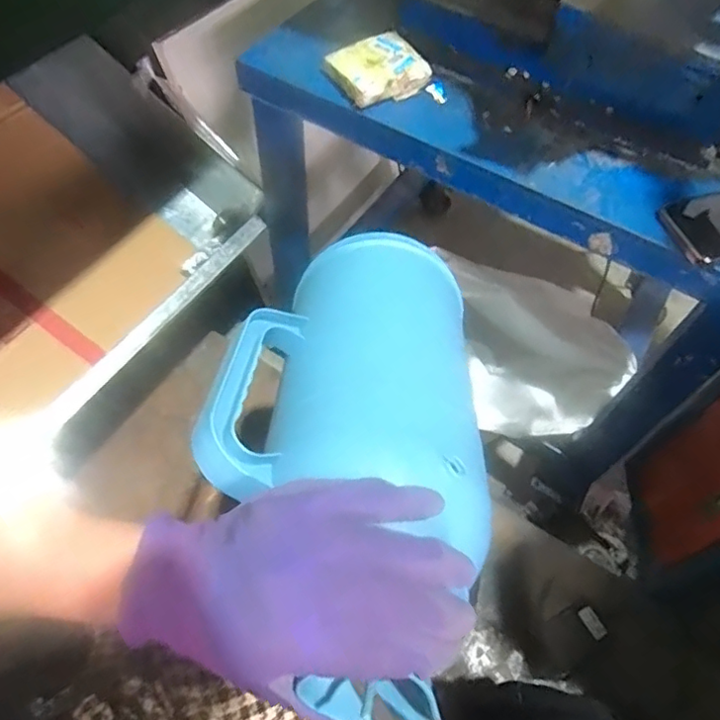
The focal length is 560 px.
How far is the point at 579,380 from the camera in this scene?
32.68 inches

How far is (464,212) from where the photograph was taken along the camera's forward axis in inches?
54.73

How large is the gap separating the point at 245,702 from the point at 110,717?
0.280 ft

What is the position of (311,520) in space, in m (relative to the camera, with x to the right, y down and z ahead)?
(-0.024, 0.078, 0.274)

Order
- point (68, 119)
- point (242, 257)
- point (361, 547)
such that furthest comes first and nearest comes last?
point (68, 119) > point (242, 257) > point (361, 547)

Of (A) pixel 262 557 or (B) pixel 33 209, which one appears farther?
(B) pixel 33 209

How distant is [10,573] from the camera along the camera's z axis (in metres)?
0.299

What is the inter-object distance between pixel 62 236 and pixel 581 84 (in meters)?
0.805

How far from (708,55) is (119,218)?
2.905 feet

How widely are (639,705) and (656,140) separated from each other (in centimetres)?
77.8

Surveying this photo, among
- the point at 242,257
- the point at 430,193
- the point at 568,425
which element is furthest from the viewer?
the point at 430,193

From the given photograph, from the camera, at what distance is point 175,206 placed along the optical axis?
102.0 cm

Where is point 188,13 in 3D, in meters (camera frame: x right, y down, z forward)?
(-0.239, -0.483, 0.786)

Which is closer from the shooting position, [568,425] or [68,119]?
[568,425]

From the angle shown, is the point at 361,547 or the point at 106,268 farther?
the point at 106,268

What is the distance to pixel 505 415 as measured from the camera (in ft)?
2.535

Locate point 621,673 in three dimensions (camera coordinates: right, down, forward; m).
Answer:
(0.392, 0.469, 0.846)

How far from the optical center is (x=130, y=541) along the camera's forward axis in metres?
0.301

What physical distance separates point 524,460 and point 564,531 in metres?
0.145

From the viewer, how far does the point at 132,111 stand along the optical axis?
1055 mm

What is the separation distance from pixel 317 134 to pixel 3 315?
2.086 ft

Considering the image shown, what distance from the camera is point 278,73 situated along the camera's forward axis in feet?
2.071

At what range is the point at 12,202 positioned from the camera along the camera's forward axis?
0.961 m
